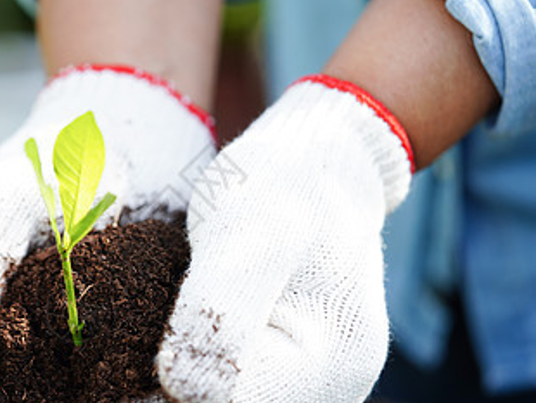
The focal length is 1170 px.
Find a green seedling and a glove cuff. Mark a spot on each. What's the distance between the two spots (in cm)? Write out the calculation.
Green seedling: pixel (73, 194), depth ≈ 50.9 cm
Glove cuff: pixel (388, 139), depth ≈ 56.9 cm
Difference across the image ≈ 15.2 cm
Depth difference = 56.9 - 50.9 = 6.0 cm
Distance = sqrt(difference across the image^2 + depth difference^2) = sqrt(15.2^2 + 6.0^2) = 16.3 cm
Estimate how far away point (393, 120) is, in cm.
56.8
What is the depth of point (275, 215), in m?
0.532
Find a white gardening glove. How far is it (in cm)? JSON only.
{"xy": [19, 218], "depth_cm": 55.6}
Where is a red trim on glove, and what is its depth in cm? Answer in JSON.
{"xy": [153, 82], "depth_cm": 62.9}
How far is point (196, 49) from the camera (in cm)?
67.1
